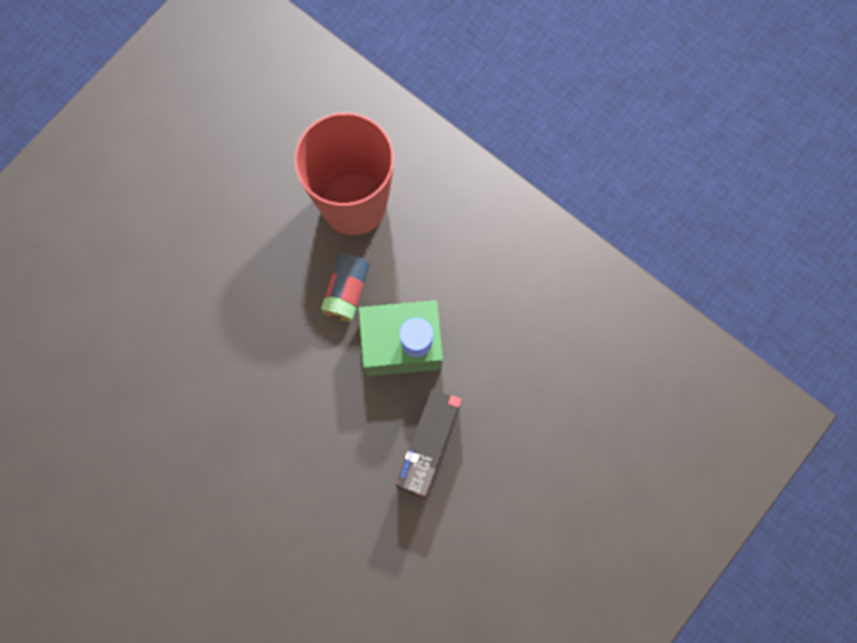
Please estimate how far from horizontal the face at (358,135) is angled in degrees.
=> 85°.
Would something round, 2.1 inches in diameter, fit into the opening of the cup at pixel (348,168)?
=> Yes.
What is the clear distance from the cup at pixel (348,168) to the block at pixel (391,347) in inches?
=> 3.3 inches.
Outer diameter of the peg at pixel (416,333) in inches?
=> 1.2 inches.
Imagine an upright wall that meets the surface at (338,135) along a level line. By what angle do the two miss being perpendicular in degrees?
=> 85°.
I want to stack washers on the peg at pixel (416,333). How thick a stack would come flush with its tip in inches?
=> 1.4 inches.
